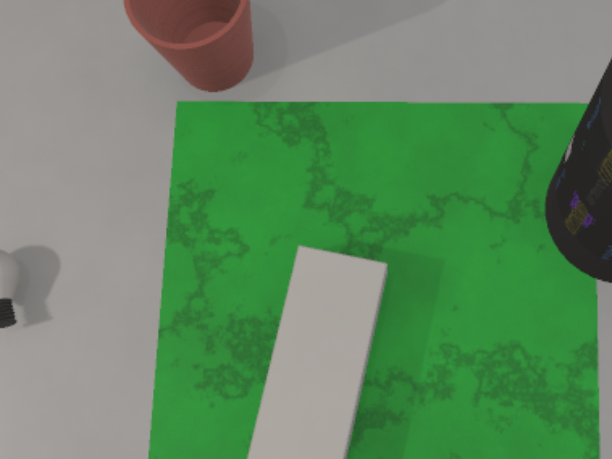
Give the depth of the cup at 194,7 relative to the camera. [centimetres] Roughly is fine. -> approx. 56 cm
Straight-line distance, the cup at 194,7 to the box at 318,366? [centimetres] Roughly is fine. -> approx. 23 cm
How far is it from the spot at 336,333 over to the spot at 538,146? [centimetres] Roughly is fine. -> approx. 17 cm
